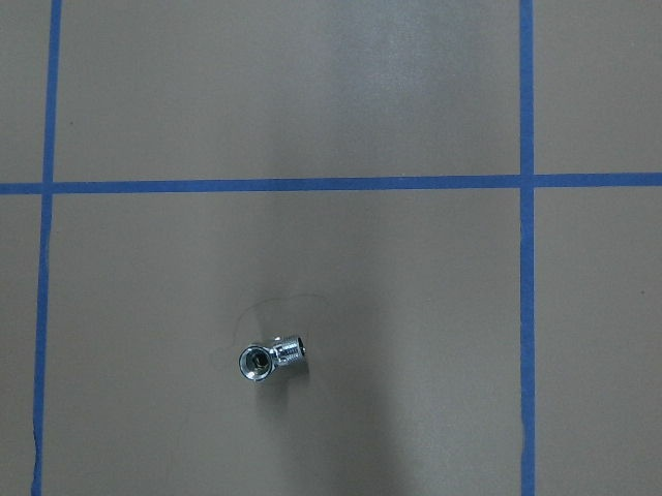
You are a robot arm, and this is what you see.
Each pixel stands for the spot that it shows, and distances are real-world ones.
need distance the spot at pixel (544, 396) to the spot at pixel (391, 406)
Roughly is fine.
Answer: 0.12m
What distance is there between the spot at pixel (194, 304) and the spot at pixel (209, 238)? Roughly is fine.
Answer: 0.06m
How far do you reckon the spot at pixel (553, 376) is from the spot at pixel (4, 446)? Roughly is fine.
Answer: 0.46m
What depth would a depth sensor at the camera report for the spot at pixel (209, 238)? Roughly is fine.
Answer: 0.40m
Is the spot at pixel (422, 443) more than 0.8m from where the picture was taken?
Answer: No
